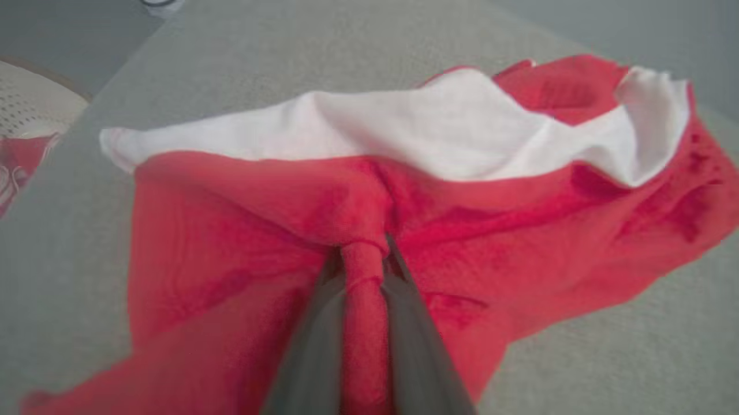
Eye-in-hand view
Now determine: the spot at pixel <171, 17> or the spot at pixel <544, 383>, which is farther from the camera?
spot at pixel <171, 17>
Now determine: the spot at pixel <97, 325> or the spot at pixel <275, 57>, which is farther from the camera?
spot at pixel <275, 57>
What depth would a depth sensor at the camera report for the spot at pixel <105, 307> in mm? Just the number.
105
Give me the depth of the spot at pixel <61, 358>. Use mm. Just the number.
98
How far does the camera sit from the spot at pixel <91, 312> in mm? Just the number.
103
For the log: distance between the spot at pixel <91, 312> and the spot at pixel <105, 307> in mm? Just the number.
5
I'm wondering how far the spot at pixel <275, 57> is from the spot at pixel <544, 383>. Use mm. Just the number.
200
